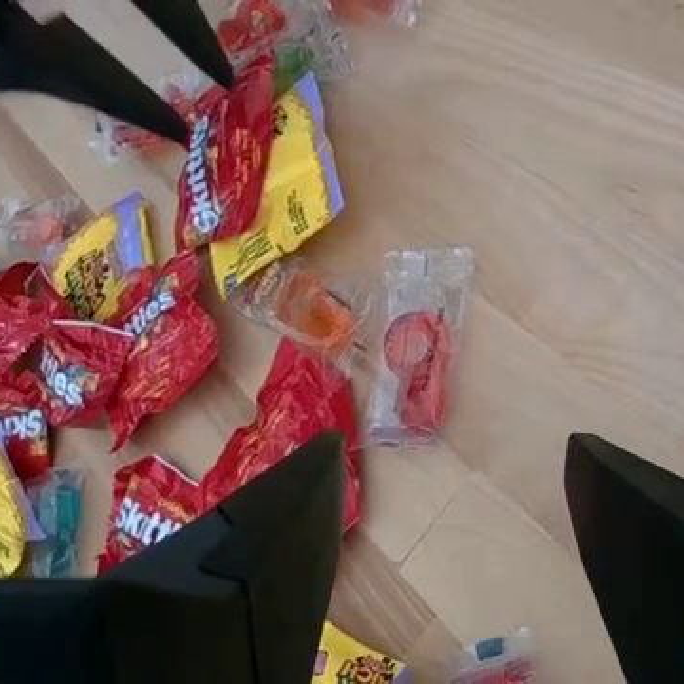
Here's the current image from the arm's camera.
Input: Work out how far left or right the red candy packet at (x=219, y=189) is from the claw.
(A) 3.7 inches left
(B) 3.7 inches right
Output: A
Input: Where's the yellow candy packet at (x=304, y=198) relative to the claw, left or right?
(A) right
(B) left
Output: B
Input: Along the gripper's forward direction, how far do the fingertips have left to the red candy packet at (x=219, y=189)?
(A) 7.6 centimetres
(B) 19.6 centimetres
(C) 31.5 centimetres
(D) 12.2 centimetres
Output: B
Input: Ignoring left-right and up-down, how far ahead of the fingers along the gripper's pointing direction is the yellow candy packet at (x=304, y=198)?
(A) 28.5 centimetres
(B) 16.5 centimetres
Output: B
